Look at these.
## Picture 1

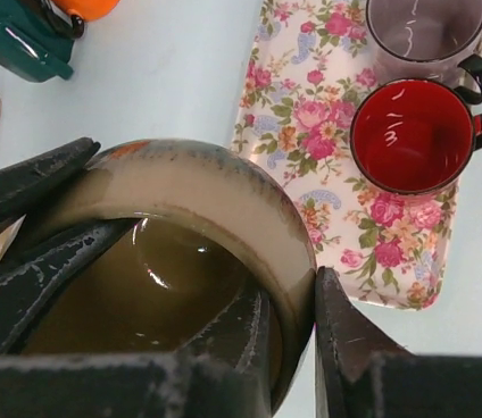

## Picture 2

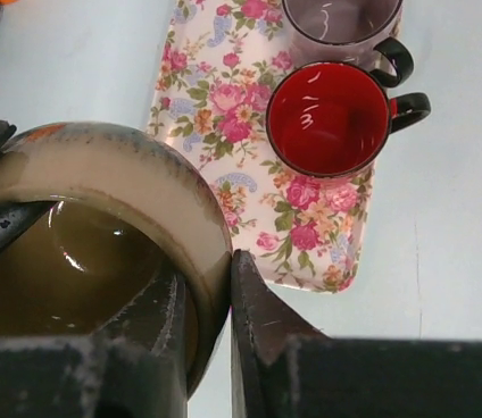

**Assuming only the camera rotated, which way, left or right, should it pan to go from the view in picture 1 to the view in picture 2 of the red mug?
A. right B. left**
A

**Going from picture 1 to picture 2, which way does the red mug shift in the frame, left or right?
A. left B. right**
A

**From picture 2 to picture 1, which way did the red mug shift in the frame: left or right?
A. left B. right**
B

